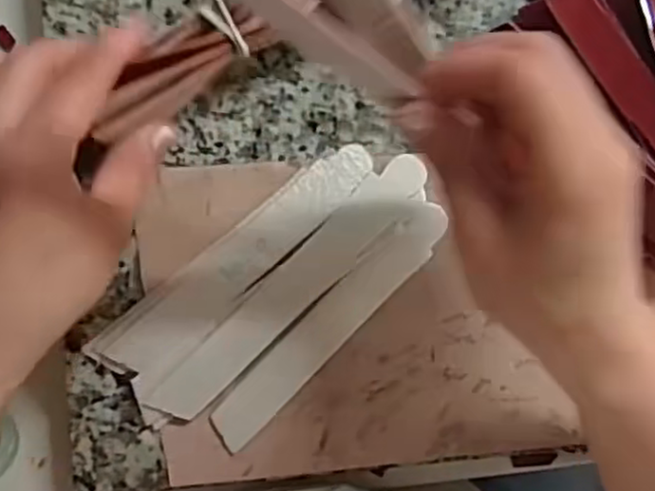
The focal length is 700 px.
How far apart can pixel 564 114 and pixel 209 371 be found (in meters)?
0.199

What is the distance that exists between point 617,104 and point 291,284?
174 millimetres

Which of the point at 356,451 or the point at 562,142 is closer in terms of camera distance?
the point at 562,142

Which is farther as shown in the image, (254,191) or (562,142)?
(254,191)

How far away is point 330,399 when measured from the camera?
0.338 m

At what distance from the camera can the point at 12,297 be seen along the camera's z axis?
0.262 meters

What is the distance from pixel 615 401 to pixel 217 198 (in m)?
0.198

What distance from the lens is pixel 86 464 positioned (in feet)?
1.104

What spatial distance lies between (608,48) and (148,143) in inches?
8.37

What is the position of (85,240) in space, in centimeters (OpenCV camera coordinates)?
(-9.1, -0.2, 27.7)

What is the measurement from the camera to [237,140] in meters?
0.340

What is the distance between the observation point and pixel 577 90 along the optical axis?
231 millimetres

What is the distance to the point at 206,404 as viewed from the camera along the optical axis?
0.333 meters

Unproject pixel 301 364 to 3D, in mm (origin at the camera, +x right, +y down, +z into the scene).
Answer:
(-11, 57, 337)

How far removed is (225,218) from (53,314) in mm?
94

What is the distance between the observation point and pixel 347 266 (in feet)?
1.104

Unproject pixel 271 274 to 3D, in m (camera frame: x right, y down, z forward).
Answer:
(-0.026, 0.014, 0.335)

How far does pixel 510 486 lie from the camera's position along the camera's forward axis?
448 millimetres

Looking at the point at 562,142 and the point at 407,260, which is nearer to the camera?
the point at 562,142

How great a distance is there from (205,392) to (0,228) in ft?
0.395

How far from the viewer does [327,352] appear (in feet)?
1.108
